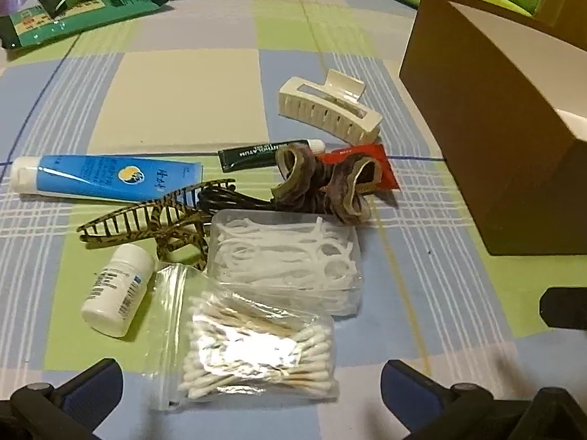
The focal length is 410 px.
the brown box at x=559, y=158 compared to the blue tube at x=119, y=178, nearer: brown box
longest extent of the white pill bottle at x=110, y=307 (m): 0.052
the white pill bottle at x=110, y=307 z distance from camera (m): 0.197
